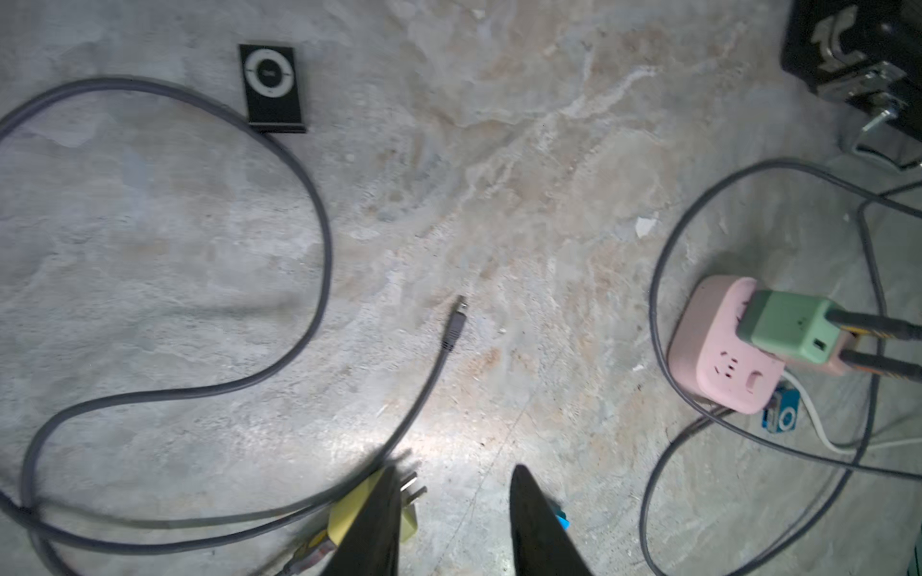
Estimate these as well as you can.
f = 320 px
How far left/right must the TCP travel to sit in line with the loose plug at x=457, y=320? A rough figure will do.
right 2 millimeters
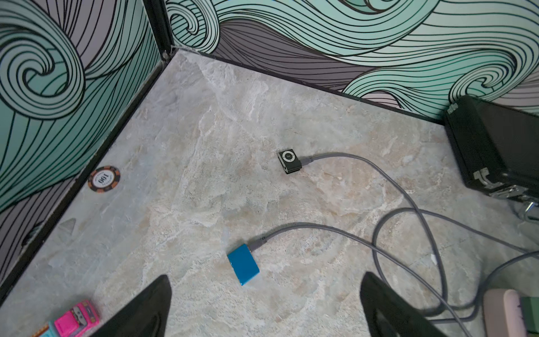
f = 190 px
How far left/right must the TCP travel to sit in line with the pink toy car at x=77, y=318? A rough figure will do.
left 202 millimeters
